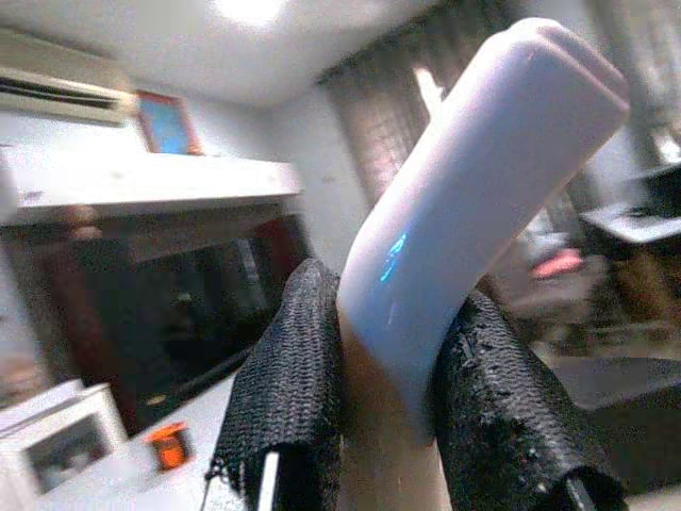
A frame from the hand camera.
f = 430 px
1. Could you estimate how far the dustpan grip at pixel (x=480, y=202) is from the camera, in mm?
69 mm
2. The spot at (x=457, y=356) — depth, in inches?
2.7 in
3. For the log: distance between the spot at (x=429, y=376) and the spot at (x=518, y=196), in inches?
1.3 in
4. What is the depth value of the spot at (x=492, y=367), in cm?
6.2 cm
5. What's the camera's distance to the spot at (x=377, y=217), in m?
0.078 m
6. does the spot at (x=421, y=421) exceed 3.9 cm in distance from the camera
yes
